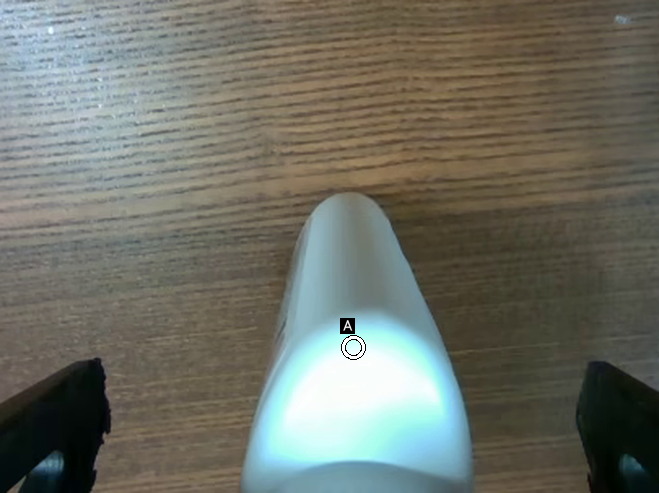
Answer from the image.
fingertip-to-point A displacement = right: 0.2 centimetres, up: 2.7 centimetres and back: 2.0 centimetres
